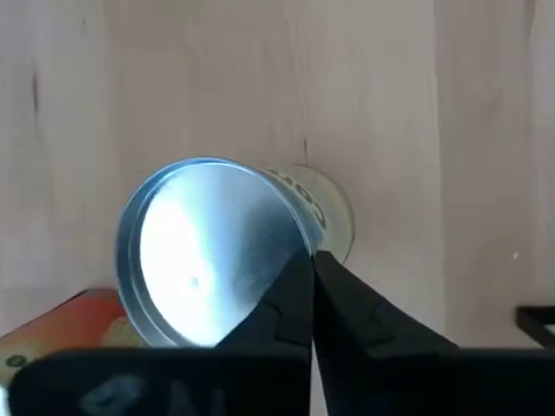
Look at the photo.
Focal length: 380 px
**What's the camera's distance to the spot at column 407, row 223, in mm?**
215 mm

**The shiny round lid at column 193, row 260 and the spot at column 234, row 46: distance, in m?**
0.143 m

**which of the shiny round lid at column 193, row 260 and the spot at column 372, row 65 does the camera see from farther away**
the spot at column 372, row 65

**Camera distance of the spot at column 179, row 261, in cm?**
12.5 cm

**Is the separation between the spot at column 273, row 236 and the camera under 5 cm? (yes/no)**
no

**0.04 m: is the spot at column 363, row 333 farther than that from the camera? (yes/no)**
yes

